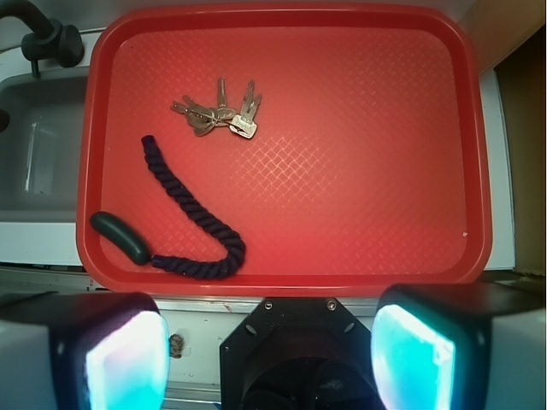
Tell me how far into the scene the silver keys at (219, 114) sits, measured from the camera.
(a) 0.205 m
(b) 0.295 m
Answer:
b
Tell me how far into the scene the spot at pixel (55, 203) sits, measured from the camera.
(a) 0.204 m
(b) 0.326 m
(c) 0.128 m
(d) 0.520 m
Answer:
b
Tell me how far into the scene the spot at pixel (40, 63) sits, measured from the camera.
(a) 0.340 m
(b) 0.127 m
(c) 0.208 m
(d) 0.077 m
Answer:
a
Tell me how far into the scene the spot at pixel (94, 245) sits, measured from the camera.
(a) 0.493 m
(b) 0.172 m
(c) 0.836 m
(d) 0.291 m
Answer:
d
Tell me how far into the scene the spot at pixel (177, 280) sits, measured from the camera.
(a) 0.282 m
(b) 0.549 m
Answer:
a
